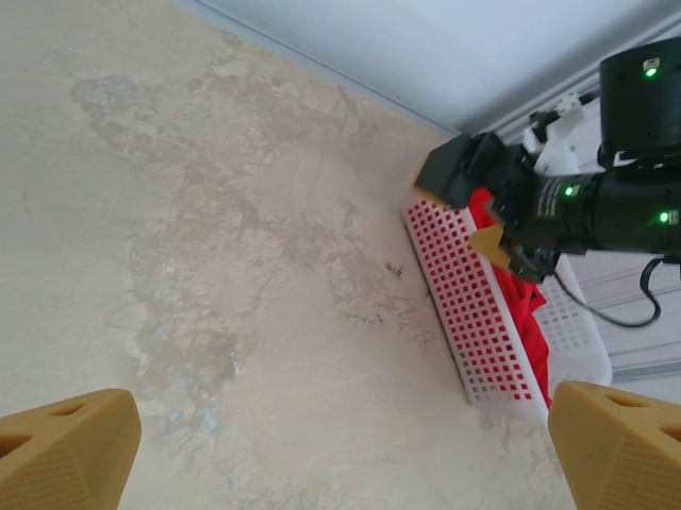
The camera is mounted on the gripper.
Is pixel x=332, y=321 nearer the camera than pixel x=151, y=328 is? Yes or no?

No.

Compared with pixel x=83, y=424, is pixel x=83, y=153 farther from the camera? Yes or no?

Yes.

how far apart pixel x=193, y=141 and pixel x=332, y=321
(in millimeters)

212

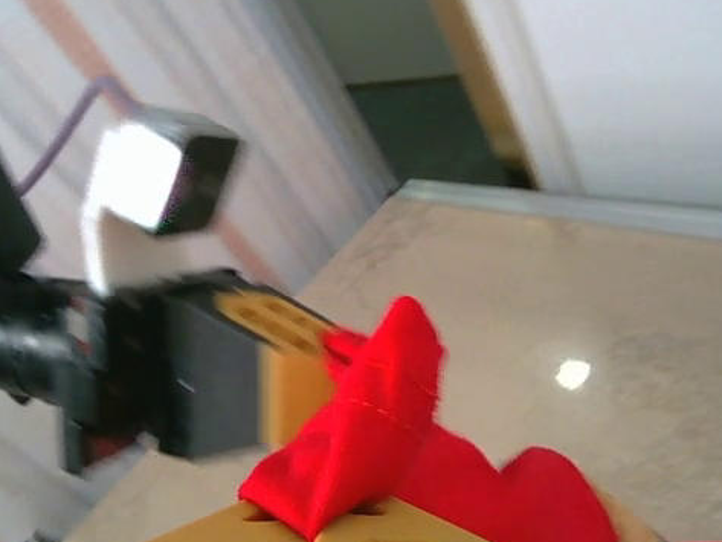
Is pixel x=625, y=280 nearer the camera than pixel x=165, y=231 is? Yes or no?

No.

Compared with pixel x=525, y=296, is pixel x=362, y=522 farther from the camera? Yes or no?

No.

how far apart pixel x=525, y=296 and pixel x=493, y=101
(in millimeters)

294

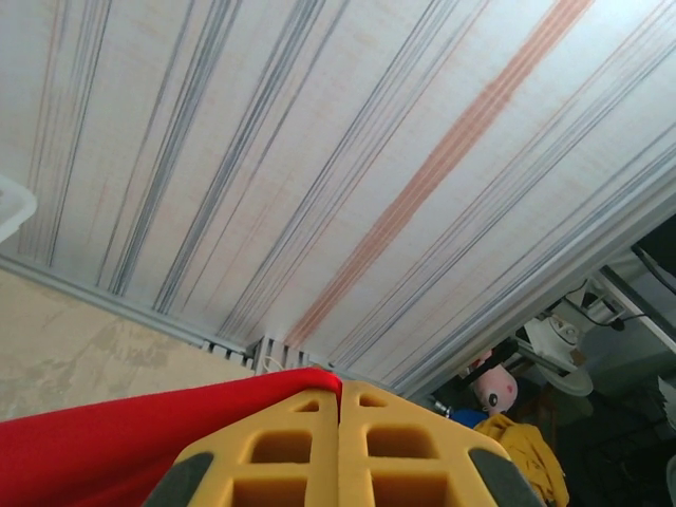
Is pixel x=371, y=154 nearer the camera than pixel x=306, y=408 is? Yes or no?

No.

Compared with pixel x=104, y=164, is pixel x=624, y=37 farther from the camera? Yes or no?

No.

how far apart pixel x=371, y=154 and pixel x=96, y=168
(in millimeters)

361

